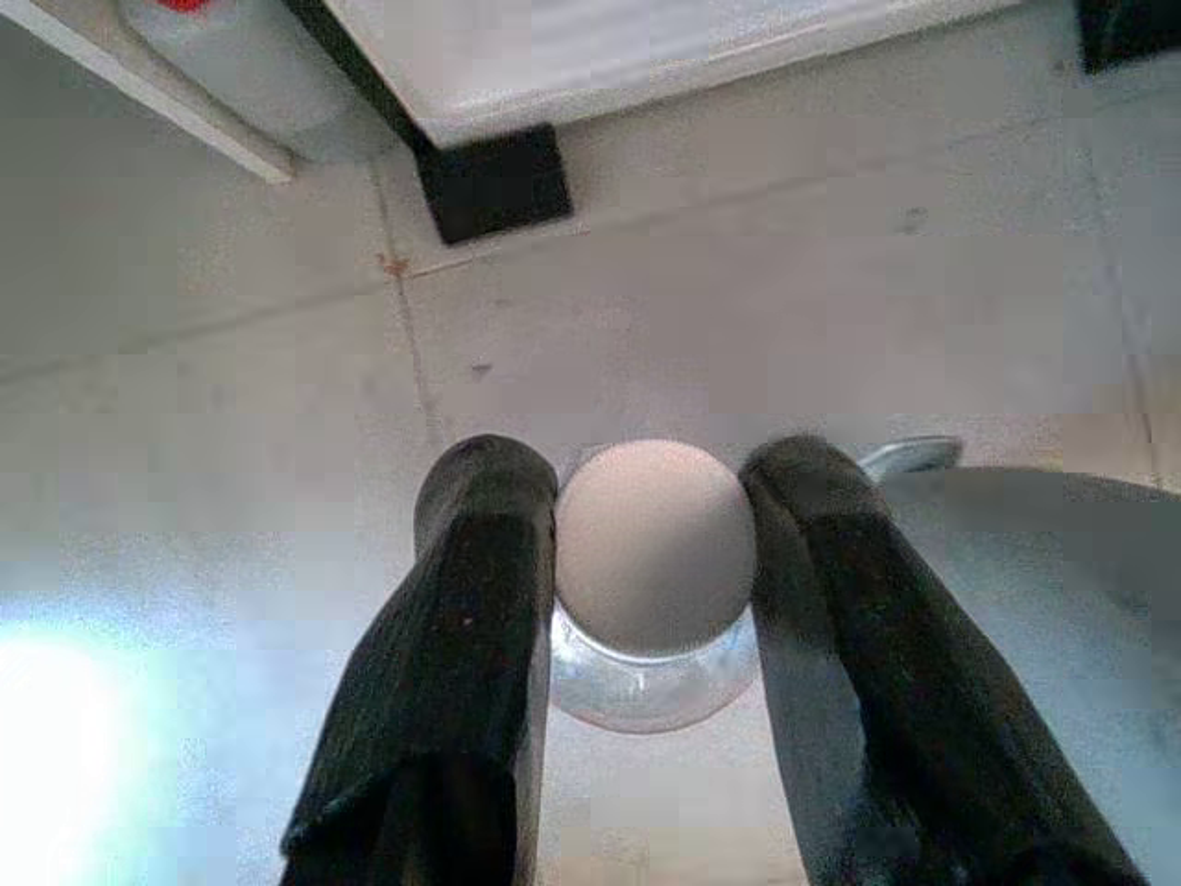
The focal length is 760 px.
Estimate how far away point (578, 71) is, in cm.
51.8
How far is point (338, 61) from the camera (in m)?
0.429
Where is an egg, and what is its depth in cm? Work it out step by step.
Location: (654, 545)
Edges: (656, 440), (656, 656)
Apparent span = 656 - 440 = 216 px
True span ≈ 2.7 cm
Depth = focal length * true span / apparent span = 760 * 2.7 / 216 = 9.5 cm
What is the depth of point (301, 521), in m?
0.663
